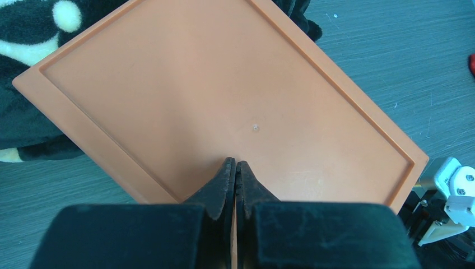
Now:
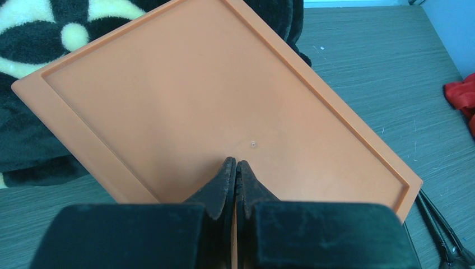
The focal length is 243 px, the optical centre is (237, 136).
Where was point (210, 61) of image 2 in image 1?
[203, 41]
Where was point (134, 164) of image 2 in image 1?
[127, 148]
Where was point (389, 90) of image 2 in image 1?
[406, 62]
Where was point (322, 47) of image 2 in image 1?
[335, 15]
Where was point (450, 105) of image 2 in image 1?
[473, 77]
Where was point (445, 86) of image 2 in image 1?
[470, 56]
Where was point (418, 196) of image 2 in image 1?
[426, 174]
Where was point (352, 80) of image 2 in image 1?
[366, 52]
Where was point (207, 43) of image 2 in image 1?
[200, 21]
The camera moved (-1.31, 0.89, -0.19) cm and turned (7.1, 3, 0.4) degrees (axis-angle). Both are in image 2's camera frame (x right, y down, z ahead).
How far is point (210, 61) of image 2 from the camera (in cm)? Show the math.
Same point in image 1: (203, 41)
Lens distortion: small
Corrected for the turn = (203, 41) rotated by (-7.1, -3, -0.4) degrees = (191, 74)
Shift in x = 191 - 210 = -19 px
Pixels from centre = 191 - 237 = -46 px
Depth = (focal length × move right - pixels from centre × move ahead) / shift = (243 × (-1.31) - (-46) × (-0.19)) / (-19) = (-318.33 - 8.74) / (-19) = -327.07 / (-19) = 17.2 cm
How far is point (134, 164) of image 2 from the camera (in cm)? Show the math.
Same point in image 1: (127, 148)
Lens distortion: small
Corrected for the turn = (127, 148) rotated by (-7.1, -3, -0.4) degrees = (110, 180)
Shift in x = 110 - 134 = -24 px
Pixels from centre = 110 - 237 = -127 px
Depth = (focal length × move right - pixels from centre × move ahead) / shift = (243 × (-1.31) - (-127) × (-0.19)) / (-24) = (-318.33 - 24.13) / (-24) = -342.46 / (-24) = 14.3 cm
